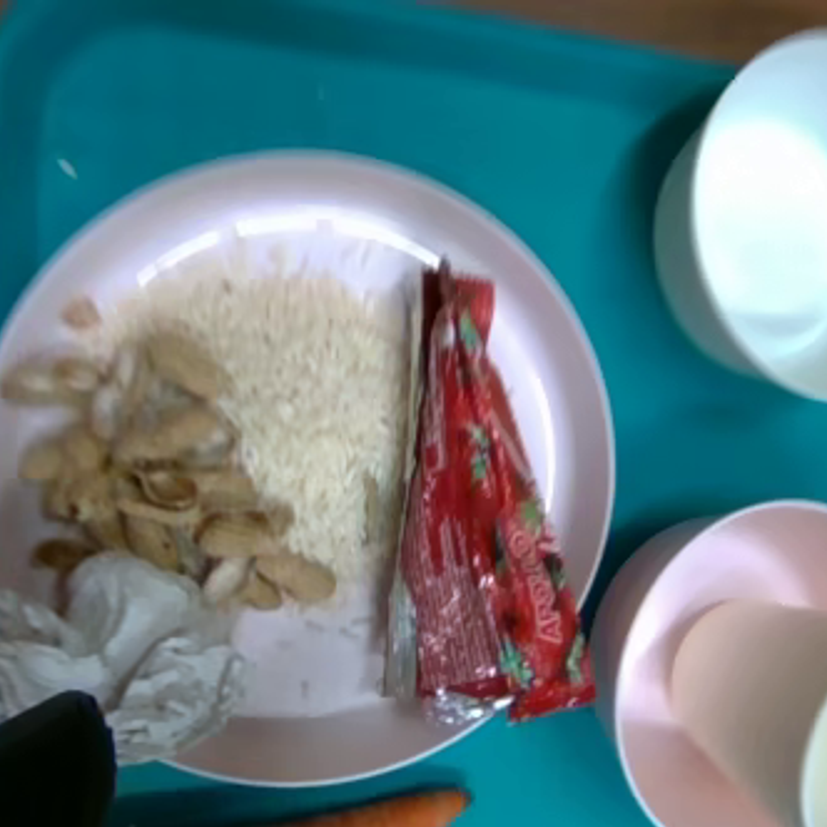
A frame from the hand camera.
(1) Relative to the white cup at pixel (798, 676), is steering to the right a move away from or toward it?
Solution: toward
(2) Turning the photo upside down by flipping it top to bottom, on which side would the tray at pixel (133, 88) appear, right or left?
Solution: left
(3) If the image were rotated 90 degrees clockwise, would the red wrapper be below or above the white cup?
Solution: above
